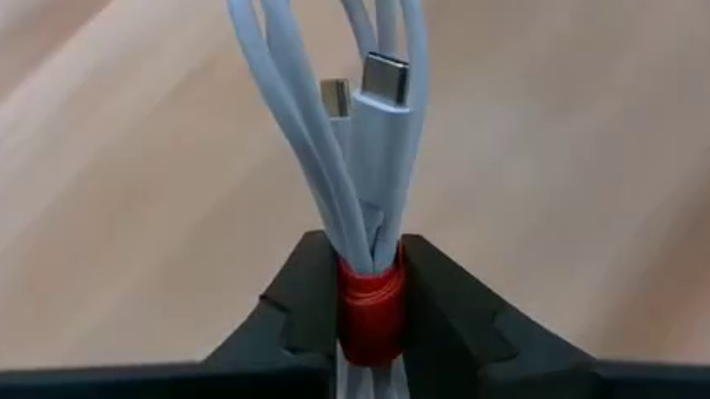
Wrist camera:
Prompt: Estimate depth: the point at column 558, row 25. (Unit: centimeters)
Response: Somewhere near 23.3 centimeters.

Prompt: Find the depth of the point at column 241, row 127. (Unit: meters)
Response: I'd say 0.215 meters.

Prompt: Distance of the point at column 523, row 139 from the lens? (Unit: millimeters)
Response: The point at column 523, row 139 sits about 228 millimeters away.

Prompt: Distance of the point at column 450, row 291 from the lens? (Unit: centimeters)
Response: That's 8.1 centimeters.

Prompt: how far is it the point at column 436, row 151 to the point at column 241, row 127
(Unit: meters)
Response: Approximately 0.080 meters.

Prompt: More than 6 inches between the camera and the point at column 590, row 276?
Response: Yep.

